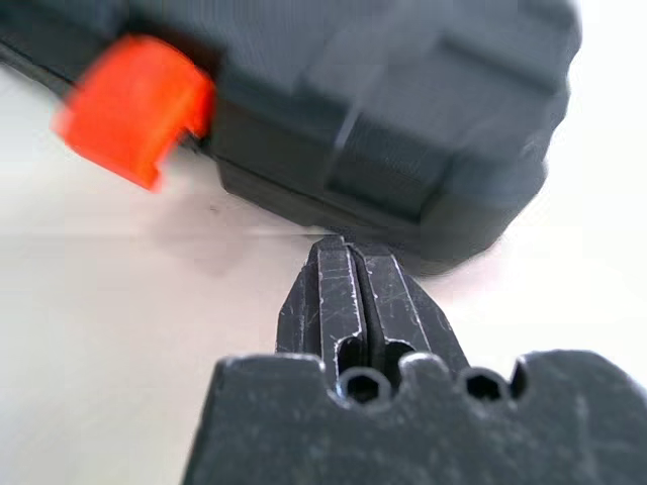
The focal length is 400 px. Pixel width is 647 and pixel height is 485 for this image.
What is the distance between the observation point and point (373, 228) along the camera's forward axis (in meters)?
0.122

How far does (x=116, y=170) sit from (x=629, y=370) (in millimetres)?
198

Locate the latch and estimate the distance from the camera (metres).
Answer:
(136,106), 0.105 metres

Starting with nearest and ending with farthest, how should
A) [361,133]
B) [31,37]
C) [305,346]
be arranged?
[305,346]
[361,133]
[31,37]

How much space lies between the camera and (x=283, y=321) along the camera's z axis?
6.8 centimetres

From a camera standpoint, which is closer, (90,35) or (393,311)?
(393,311)

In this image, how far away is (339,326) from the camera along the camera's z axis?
2.50 inches

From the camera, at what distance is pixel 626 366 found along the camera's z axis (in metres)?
0.159

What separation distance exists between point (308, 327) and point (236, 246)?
0.302 feet

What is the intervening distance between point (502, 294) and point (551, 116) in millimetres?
72

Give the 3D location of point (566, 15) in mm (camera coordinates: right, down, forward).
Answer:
(85, -77, 138)

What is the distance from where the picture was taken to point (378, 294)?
70 millimetres

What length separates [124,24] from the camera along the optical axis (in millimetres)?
115

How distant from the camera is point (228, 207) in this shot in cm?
15.7

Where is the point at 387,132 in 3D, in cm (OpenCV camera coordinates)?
(1.7, -2.7, 9.9)

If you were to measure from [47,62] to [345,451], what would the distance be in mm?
159

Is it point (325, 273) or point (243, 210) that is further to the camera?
point (243, 210)

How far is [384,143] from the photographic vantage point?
0.099 meters
